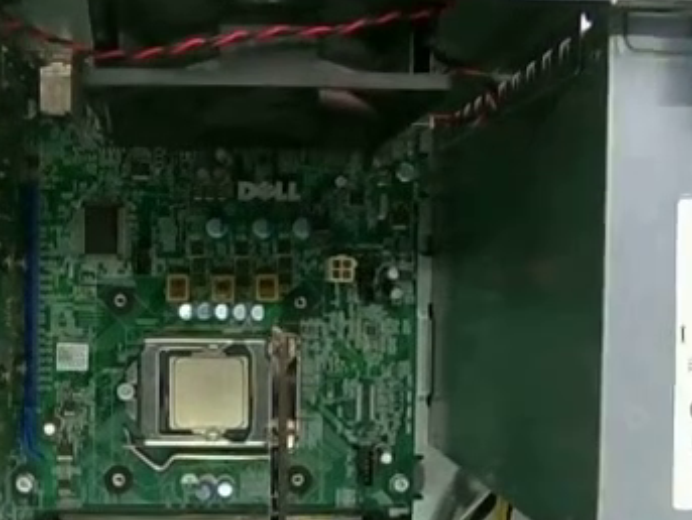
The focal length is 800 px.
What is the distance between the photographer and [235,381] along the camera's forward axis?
1.070 ft

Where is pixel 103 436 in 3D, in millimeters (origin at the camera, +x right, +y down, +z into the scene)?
(-101, 74, 321)

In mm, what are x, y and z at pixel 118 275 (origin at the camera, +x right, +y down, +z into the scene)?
(-95, 6, 324)

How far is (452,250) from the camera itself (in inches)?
13.07

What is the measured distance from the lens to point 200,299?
0.33 m

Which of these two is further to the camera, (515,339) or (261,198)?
(261,198)

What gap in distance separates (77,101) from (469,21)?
172 millimetres

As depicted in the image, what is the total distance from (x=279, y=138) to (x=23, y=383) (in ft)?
0.46

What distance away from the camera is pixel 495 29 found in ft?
0.75

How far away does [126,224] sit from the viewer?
0.33 metres

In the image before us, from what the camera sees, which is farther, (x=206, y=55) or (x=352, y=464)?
(x=352, y=464)

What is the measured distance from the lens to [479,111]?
0.30m

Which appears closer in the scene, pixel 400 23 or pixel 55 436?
pixel 400 23

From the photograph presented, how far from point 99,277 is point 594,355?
7.82 inches

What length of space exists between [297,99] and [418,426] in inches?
6.94

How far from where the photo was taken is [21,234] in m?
0.29

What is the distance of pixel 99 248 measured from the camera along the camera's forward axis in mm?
321

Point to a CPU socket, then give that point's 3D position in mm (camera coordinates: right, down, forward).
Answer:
(202, 390), at (-59, 54, 324)
